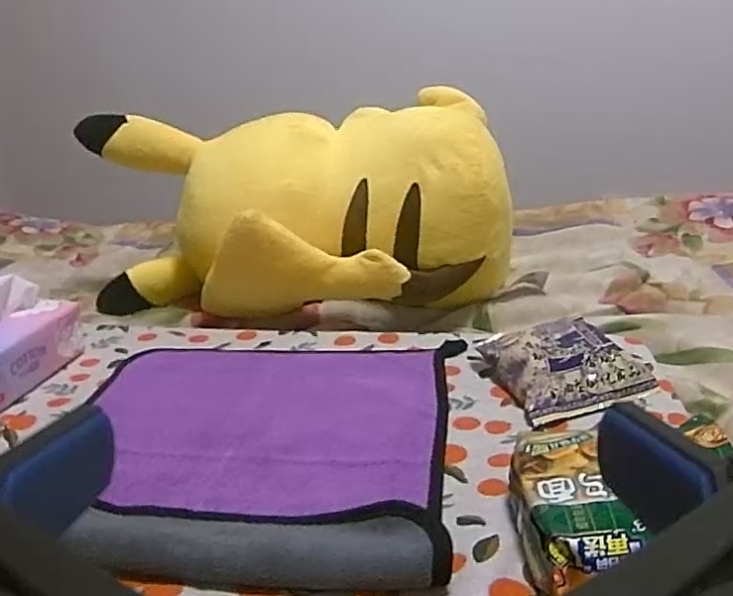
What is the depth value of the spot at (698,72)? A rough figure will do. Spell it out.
one hundred sixty-five centimetres
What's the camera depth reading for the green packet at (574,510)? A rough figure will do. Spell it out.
thirty-seven centimetres
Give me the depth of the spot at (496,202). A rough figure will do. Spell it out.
seventy-seven centimetres
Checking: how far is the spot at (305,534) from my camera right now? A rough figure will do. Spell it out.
forty centimetres
